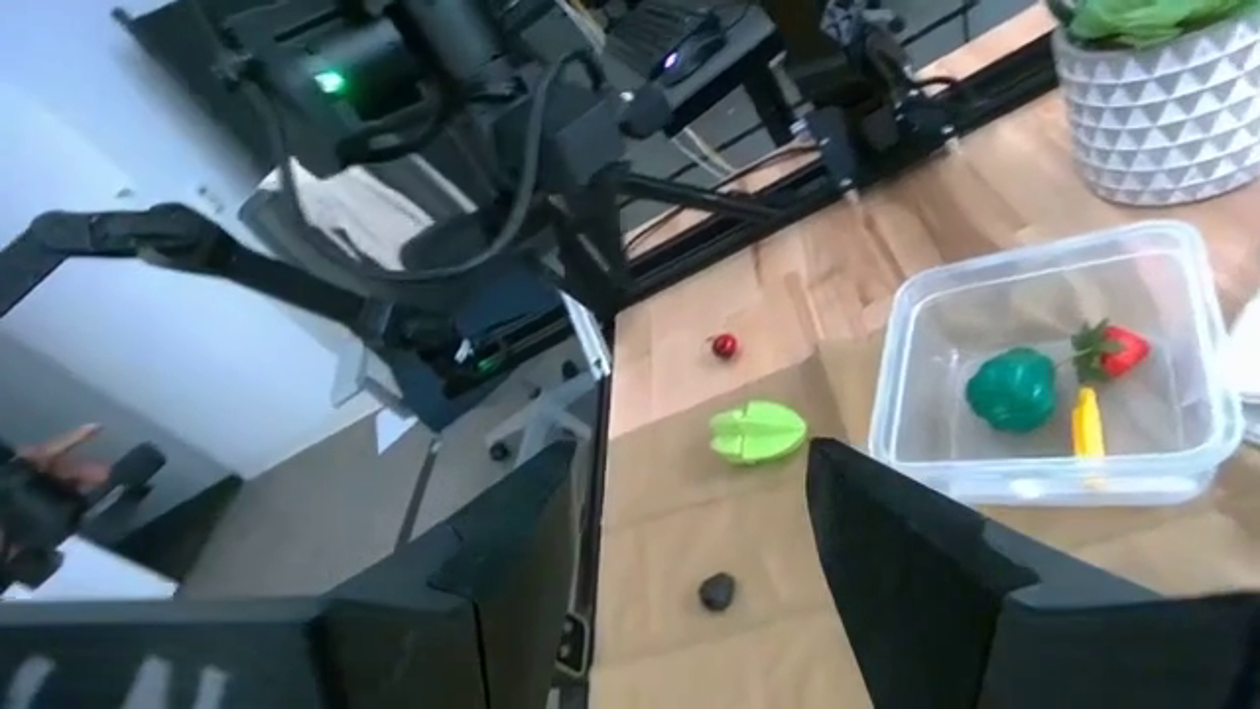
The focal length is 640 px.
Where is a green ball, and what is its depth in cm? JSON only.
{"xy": [1012, 400], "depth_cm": 38.2}
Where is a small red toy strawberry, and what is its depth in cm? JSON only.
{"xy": [1109, 347], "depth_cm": 37.8}
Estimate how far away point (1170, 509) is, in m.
0.33
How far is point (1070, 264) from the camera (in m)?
0.40
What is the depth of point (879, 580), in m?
0.08
